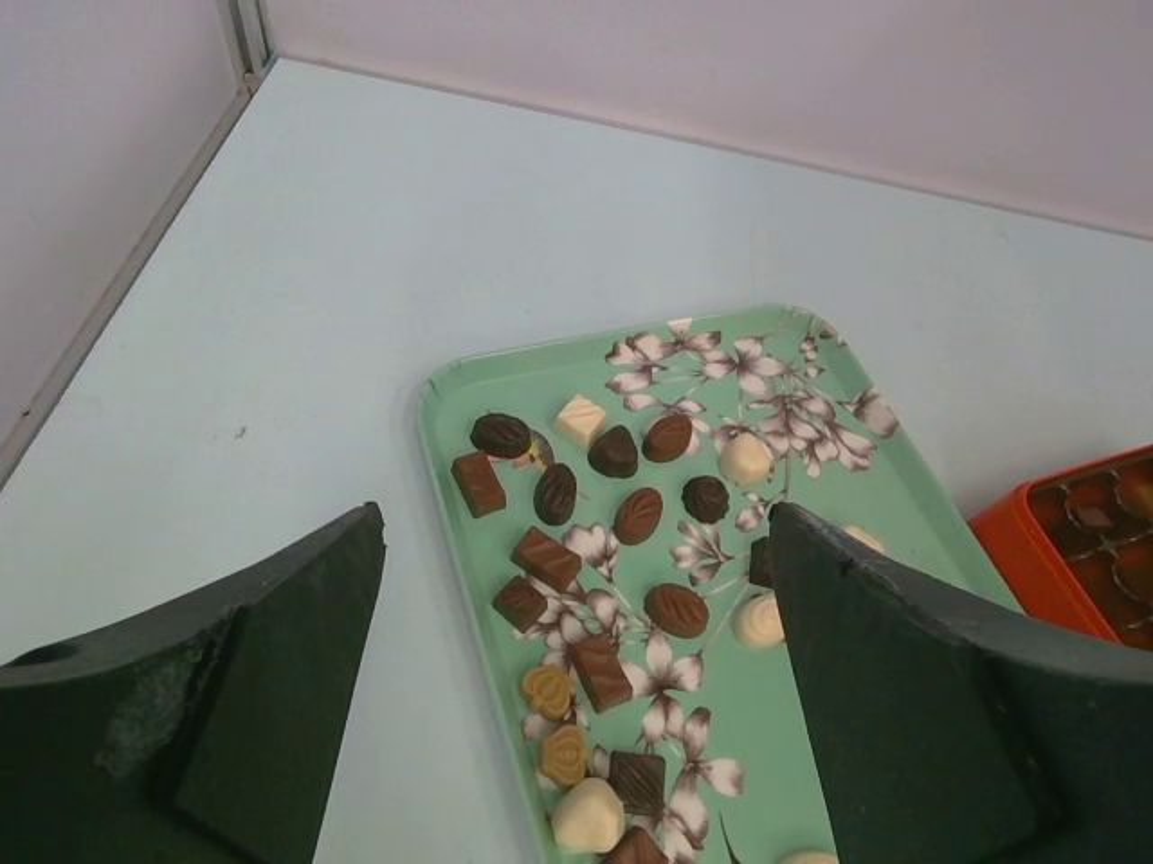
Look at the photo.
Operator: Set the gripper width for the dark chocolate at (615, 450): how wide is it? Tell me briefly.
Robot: Around 29 mm, I'd say.
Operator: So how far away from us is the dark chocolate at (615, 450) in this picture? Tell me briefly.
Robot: Maybe 421 mm.
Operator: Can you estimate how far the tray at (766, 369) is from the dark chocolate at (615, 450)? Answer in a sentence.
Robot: I get 144 mm.
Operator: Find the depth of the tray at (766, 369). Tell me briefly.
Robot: About 496 mm from the camera.
